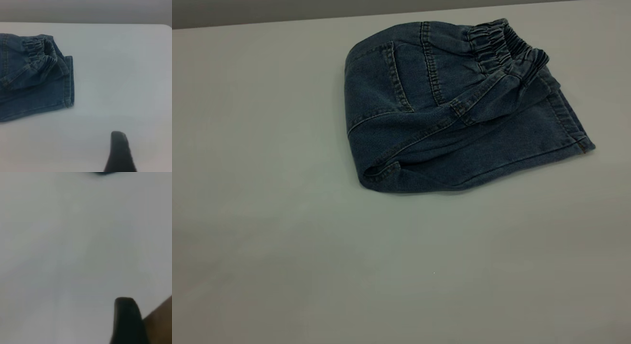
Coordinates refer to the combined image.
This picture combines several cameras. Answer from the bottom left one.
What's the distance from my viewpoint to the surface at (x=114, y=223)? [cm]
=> 44.6 centimeters.
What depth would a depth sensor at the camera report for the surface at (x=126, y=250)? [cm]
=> I'd estimate 43.1 centimeters.
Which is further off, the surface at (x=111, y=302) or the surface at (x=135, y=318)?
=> Farther: the surface at (x=111, y=302)
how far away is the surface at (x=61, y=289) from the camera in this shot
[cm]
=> Approximately 40.4 centimeters.
